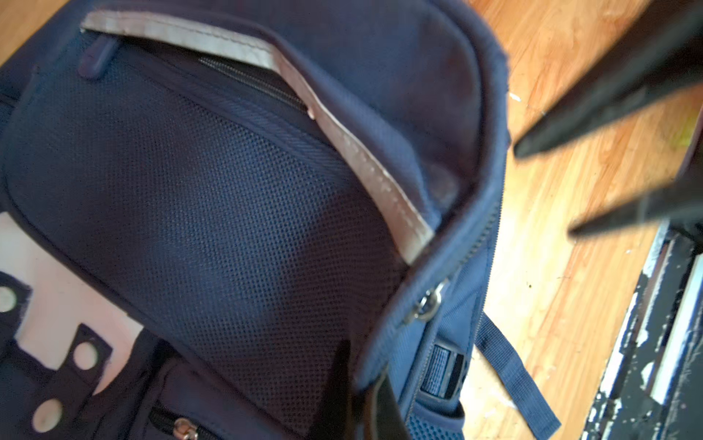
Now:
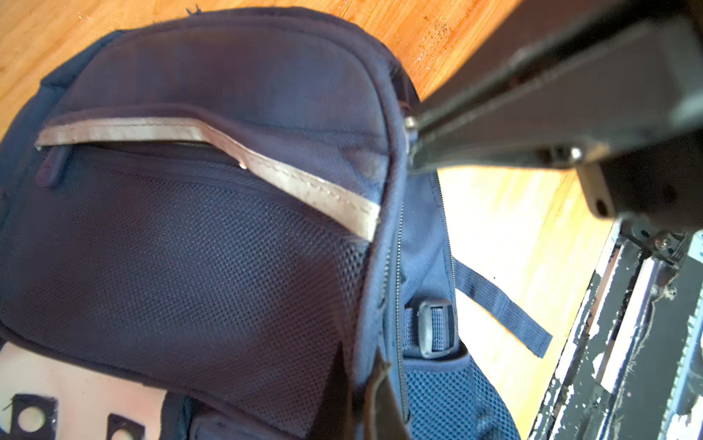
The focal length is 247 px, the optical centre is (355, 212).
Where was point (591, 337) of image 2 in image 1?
[639, 344]
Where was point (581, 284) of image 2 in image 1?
[627, 289]
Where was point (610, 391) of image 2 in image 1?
[661, 402]
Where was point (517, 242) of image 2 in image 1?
[554, 244]
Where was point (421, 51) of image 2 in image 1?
hidden
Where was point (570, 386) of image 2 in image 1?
[617, 400]
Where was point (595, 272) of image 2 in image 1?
[643, 273]
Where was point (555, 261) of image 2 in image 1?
[596, 263]
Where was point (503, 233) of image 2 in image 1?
[538, 235]
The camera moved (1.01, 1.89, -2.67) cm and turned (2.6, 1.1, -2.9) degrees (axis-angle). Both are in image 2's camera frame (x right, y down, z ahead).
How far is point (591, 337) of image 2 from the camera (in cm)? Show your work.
Match in image 1: (639, 344)
Lens distortion: small, but non-square pixels can throw off triangulation
Estimated depth ≈ 25.9 cm
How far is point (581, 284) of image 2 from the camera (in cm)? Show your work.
Match in image 1: (627, 289)
Lens distortion: small
Without the rotation = (627, 289) rotated by (-2.6, -1.1, 2.9) degrees = (617, 313)
Disparity in x = 617 - 581 = 36 px
Pixels from centre = 617 - 355 = 262 px
Depth = (focal length · move right - pixels from centre · move ahead) / disparity = (247 · 1.01 - 262 · (-2.67)) / 36 = (249.47 - (-699.54)) / 36 = 949.01 / 36 = 26.4 cm
